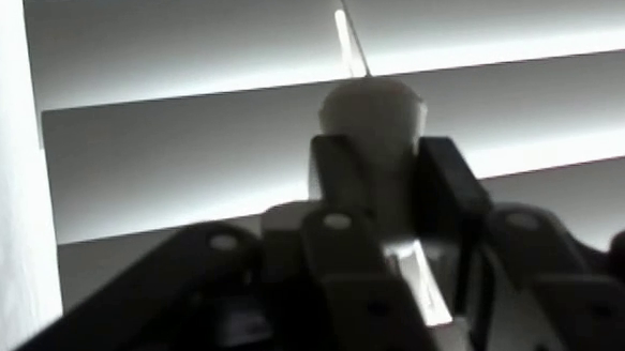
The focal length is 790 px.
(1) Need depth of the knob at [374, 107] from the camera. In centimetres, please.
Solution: Around 17.1 cm
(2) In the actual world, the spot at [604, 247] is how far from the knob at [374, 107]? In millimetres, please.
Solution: Around 142 mm
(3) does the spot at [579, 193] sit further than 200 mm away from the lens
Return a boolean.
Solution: True
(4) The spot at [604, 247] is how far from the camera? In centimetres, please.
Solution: Around 27.9 cm
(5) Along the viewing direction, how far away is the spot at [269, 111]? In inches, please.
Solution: Around 10.3 in
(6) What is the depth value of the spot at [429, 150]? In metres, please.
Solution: Around 0.163 m
